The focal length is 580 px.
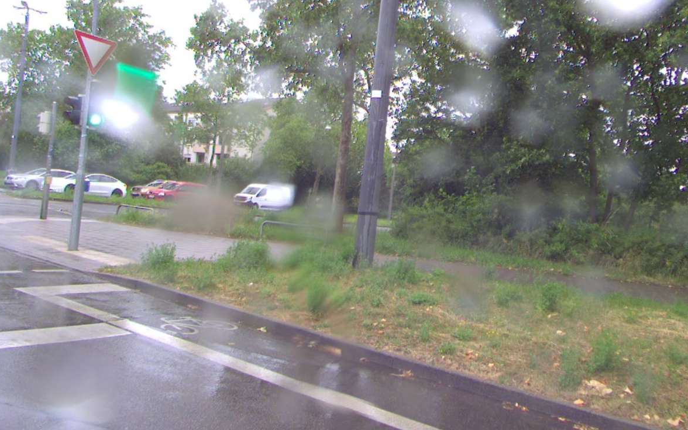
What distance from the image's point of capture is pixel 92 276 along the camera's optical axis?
30.7 ft

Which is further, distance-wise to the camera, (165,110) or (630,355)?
(165,110)

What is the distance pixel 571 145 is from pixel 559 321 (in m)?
12.8

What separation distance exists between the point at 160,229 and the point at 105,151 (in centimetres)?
4671

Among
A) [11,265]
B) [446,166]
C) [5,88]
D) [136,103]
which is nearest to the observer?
[11,265]

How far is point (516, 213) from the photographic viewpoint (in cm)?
1756

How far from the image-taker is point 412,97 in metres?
34.2

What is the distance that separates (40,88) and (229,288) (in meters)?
39.0

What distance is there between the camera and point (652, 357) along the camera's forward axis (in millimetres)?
5748

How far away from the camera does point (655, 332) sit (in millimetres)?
6871

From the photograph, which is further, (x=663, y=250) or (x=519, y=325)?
(x=663, y=250)

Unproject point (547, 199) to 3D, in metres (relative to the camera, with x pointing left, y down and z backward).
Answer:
(-6.20, -0.45, -17.04)

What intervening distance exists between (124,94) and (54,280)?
3673 cm

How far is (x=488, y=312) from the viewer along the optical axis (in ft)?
24.4

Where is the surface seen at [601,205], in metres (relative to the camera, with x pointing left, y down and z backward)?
(-9.02, -0.33, -19.55)

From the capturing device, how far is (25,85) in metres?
41.3

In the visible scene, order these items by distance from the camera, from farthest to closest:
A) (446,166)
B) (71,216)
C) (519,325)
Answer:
1. (446,166)
2. (71,216)
3. (519,325)

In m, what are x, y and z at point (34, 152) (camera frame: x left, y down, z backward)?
(30.87, -6.05, -60.83)

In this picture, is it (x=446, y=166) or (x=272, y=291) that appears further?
(x=446, y=166)

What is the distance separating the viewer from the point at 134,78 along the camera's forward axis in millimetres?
45460

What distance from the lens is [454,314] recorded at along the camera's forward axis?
7347 millimetres

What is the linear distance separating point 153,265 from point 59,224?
27.1 feet

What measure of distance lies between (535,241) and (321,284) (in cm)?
928
